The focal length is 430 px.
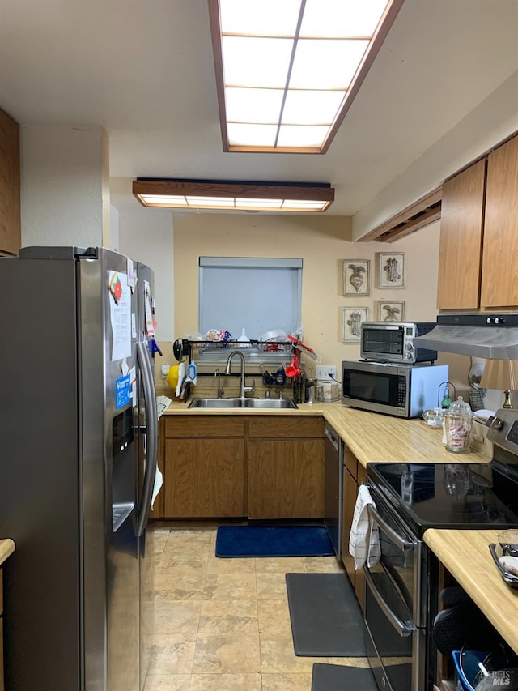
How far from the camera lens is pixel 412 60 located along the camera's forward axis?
142 cm

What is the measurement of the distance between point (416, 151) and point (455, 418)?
1359mm

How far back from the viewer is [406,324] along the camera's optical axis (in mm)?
2762

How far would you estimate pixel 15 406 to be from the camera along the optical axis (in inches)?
47.2

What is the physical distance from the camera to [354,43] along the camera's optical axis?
1.21 m

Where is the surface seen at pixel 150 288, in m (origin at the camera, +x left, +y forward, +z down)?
(0.43, 1.71, -0.23)

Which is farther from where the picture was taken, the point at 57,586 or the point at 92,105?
the point at 92,105

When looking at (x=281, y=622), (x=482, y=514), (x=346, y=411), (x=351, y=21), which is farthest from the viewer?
(x=346, y=411)

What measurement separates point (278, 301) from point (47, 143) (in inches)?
83.6

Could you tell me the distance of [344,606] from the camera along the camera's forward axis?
2.25 meters

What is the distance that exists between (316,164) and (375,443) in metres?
1.55

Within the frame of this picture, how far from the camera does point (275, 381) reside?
3.47 m

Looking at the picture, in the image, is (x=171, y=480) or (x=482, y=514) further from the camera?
(x=171, y=480)

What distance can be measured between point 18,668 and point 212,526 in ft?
6.39

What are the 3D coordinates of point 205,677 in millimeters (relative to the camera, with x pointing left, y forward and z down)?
(228, 1802, 1404)

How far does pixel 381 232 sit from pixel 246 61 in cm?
204

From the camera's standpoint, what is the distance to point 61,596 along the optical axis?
123 cm

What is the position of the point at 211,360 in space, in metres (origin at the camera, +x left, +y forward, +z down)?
(0.39, 3.55, 0.13)

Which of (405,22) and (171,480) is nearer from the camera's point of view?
(405,22)

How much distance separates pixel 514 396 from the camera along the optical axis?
76.0 inches

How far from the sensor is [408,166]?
2.38 m

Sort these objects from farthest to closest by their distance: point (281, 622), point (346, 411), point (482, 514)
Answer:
point (346, 411) > point (281, 622) > point (482, 514)

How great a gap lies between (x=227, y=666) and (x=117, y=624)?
0.80 meters
